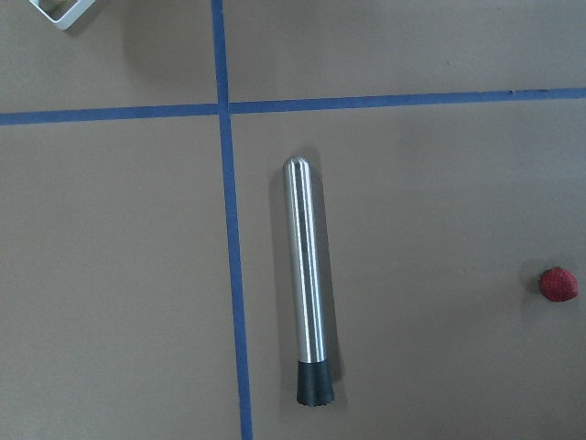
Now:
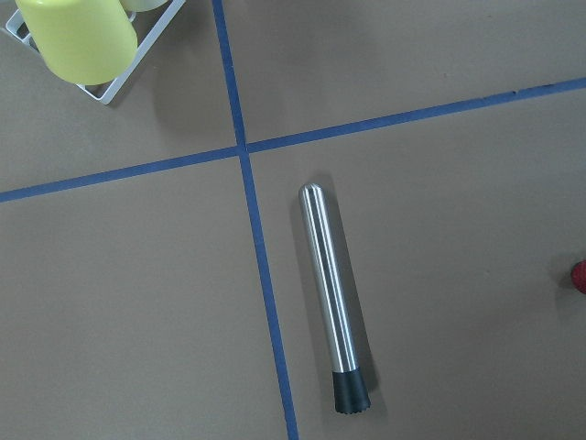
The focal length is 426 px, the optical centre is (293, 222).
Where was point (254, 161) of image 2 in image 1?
[235, 124]
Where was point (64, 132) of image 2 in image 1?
[5, 55]
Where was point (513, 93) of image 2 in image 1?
[509, 92]
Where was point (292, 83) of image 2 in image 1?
[287, 43]
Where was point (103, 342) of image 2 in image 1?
[33, 311]
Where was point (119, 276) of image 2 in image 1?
[61, 236]
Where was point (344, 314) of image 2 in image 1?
[318, 302]
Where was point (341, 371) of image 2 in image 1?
[308, 361]
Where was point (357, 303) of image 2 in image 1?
[330, 291]
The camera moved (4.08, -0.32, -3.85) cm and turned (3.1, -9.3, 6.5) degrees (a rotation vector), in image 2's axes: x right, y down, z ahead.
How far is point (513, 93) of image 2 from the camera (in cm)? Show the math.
Match in image 1: (509, 92)
Lens distortion: small
With the camera's turn undone = (509, 92) rotated by (-3.1, 9.3, -6.5) degrees = (583, 76)
Disparity in x = 583 - 513 = 70 px
Pixels from centre = 583 - 293 = 290 px
Depth = (focal length · move right - pixels from centre · move ahead) / disparity = (426 · 4.08 - 290 · (-3.85)) / 70 = (1738.08 - (-1116.5)) / 70 = 2854.58 / 70 = 40.8 cm
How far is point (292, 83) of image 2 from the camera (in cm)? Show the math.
Match in image 1: (287, 43)
Lens distortion: small
With the camera's turn undone = (287, 43) rotated by (-3.1, 9.3, -6.5) degrees = (337, 66)
Disparity in x = 337 - 292 = 45 px
Pixels from centre = 337 - 293 = 44 px
Depth = (focal length · move right - pixels from centre · move ahead) / disparity = (426 · 4.08 - 44 · (-3.85)) / 45 = (1738.08 - (-169.4)) / 45 = 1907.48 / 45 = 42.4 cm
